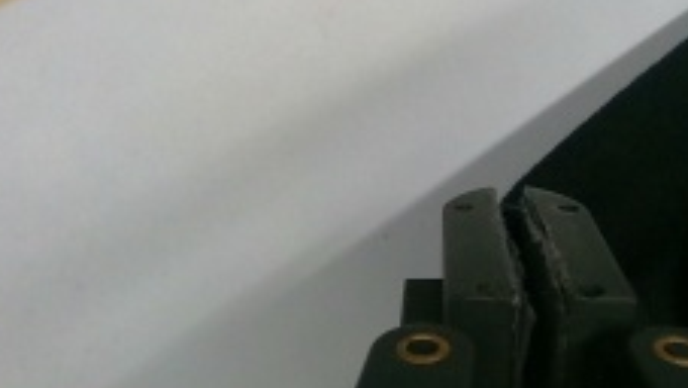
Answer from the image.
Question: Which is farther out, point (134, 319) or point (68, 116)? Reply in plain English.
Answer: Point (68, 116) is more distant.

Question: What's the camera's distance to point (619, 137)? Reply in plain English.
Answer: It's roughly 15.8 cm from the lens.

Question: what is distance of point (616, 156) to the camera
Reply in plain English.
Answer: 15.6 cm or so.

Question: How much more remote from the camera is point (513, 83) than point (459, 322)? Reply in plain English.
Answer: 10.0 cm.

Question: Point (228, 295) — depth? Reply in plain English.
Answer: Roughly 16.7 cm.

